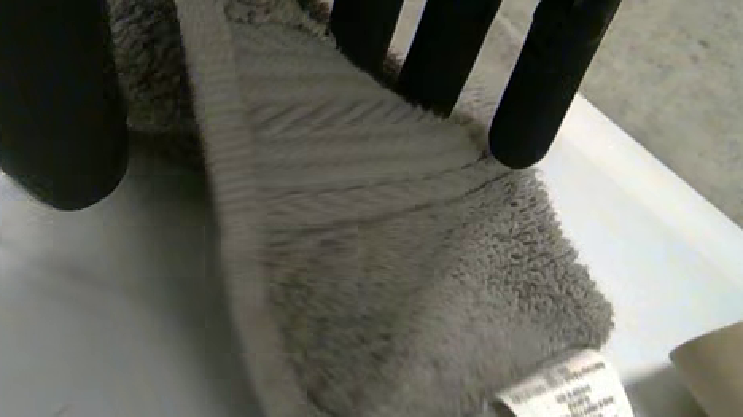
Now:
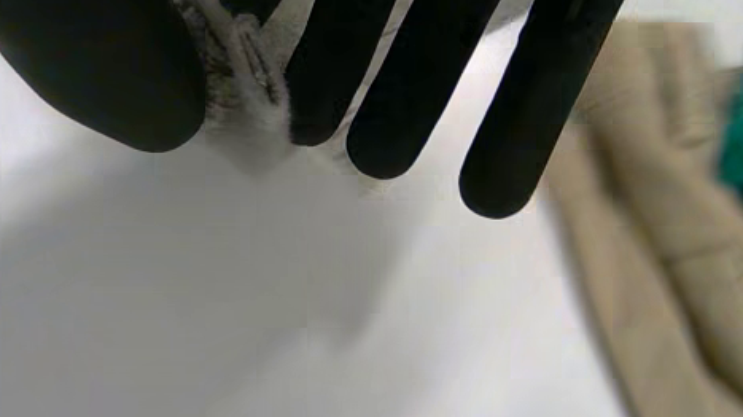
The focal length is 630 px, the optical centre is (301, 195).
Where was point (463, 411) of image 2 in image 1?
out of view
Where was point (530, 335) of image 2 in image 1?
out of view
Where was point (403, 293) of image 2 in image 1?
out of view
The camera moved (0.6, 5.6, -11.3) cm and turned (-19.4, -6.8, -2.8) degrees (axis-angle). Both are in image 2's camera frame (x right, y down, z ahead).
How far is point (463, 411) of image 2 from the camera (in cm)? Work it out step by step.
Same point in image 1: out of view, so can't triangulate
Estimated depth ≈ 20.0 cm
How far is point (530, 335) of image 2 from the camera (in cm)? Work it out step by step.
Same point in image 1: out of view, so can't triangulate
Estimated depth ≈ 21.9 cm
